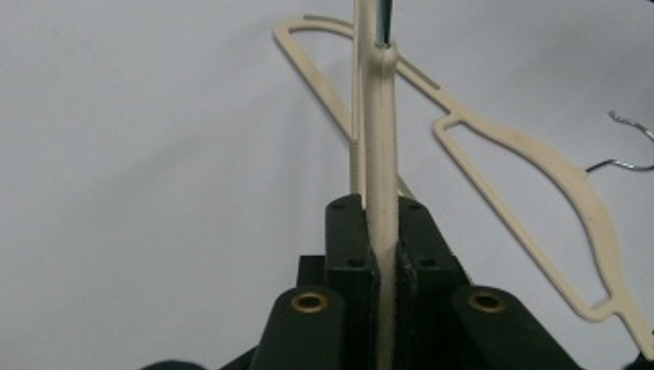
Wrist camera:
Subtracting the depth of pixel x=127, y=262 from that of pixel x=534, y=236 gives thirty-eight millimetres.
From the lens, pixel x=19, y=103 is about two hundred seventy millimetres away.
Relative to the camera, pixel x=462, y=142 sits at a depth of two hundred ninety-five millimetres.
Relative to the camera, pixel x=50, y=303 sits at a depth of two hundred five millimetres.
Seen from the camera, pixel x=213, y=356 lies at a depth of two hundred millimetres.
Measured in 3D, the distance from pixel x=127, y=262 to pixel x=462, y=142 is two hundred sixteen millimetres.
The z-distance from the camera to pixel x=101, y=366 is one hundred ninety-two millimetres.
